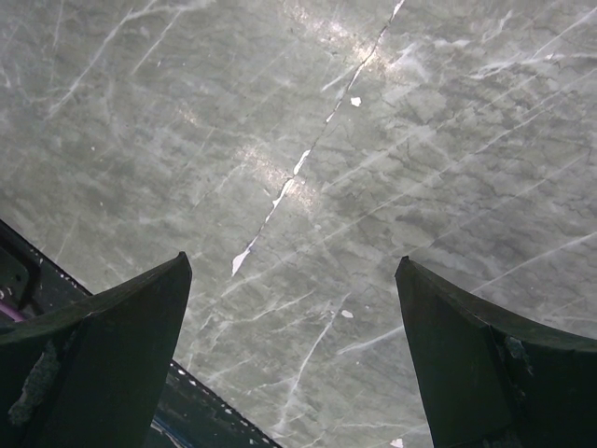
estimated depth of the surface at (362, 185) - 0.236 m
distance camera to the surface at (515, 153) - 0.208 m
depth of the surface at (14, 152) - 0.312 m
